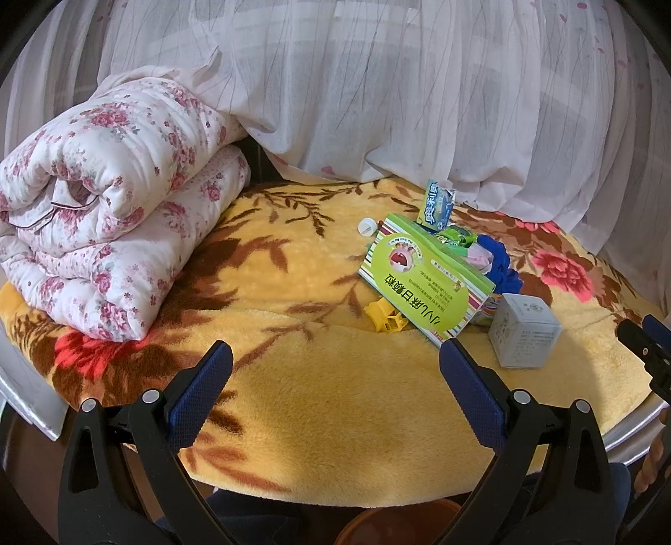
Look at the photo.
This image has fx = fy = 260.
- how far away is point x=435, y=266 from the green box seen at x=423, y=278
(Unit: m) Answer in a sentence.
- The vector from the green box seen at x=423, y=278 to point x=435, y=266 has a length of 0.020 meters.
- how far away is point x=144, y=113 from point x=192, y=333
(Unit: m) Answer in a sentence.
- The vector from point x=192, y=333 to point x=144, y=113 has a length of 0.287 meters.
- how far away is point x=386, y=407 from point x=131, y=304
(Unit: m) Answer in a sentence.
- The vector from point x=131, y=304 to point x=386, y=407 has a length of 0.283 meters.
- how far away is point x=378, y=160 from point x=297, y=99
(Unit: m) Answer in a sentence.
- The vector from point x=297, y=99 to point x=378, y=160 has a length of 0.256 meters.
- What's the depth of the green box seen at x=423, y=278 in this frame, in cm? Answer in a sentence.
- Measured from the camera, the green box seen at x=423, y=278 is 26.0 centimeters away.
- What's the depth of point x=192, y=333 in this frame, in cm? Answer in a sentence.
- Point x=192, y=333 lies at roughly 24.7 centimeters from the camera.
